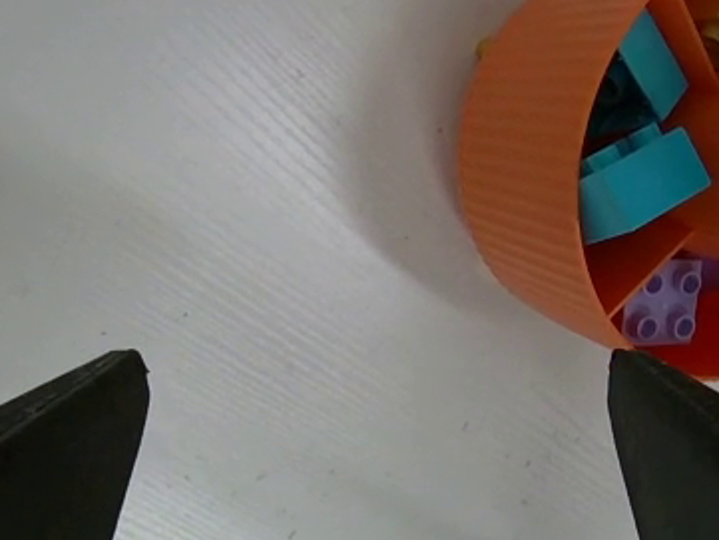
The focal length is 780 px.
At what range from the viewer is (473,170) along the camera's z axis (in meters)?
0.287

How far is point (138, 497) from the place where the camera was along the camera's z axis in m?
0.296

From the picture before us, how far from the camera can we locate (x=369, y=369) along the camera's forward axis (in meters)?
0.322

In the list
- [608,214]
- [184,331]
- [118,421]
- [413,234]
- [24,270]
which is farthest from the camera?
[413,234]

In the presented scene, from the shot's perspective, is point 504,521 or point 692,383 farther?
point 504,521

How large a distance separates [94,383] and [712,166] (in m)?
0.190

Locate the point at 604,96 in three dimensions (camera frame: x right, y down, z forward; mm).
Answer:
(79, -56, 246)

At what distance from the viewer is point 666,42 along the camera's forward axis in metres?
0.240

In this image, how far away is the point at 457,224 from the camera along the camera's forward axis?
1.060 feet

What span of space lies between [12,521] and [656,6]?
0.722 feet

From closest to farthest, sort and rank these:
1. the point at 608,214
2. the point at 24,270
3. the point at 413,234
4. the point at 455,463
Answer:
the point at 608,214 → the point at 24,270 → the point at 413,234 → the point at 455,463

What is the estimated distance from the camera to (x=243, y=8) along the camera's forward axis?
271 mm

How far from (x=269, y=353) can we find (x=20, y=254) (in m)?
0.095

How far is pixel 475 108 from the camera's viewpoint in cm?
28.6

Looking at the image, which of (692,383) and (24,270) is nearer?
(692,383)

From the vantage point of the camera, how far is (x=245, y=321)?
29.7 cm

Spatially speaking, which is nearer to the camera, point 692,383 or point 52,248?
point 692,383

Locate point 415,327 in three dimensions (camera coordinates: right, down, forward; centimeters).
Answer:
(2.4, 2.4, 32.6)

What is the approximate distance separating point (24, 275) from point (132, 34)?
87mm

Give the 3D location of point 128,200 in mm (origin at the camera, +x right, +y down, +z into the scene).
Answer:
(-79, -24, 271)

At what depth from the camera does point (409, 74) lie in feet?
0.985

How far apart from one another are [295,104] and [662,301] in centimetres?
15.0

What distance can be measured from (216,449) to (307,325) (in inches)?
2.33
